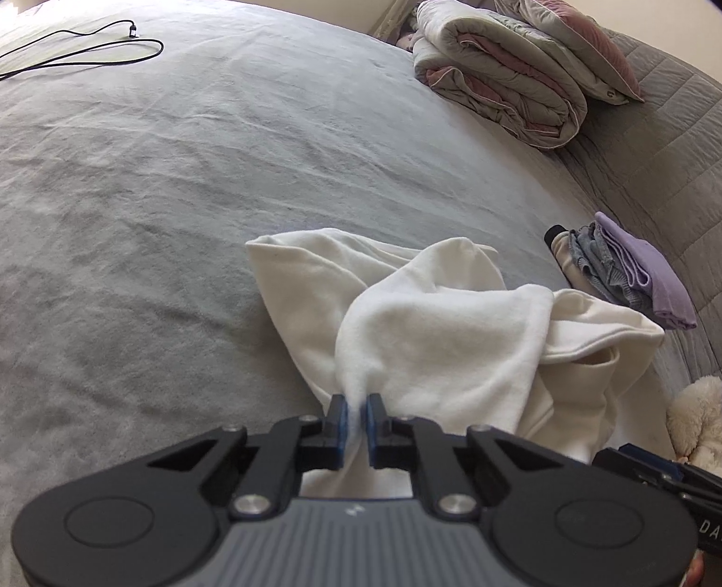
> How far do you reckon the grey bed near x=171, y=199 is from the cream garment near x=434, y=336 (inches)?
8 inches or so.
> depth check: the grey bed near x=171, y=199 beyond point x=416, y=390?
yes
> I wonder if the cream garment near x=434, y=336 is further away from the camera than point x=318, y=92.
no
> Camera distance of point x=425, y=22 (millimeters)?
The camera is 820 millimeters from point x=425, y=22.
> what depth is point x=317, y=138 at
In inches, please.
It's about 14 inches away.
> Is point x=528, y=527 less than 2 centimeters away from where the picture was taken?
no
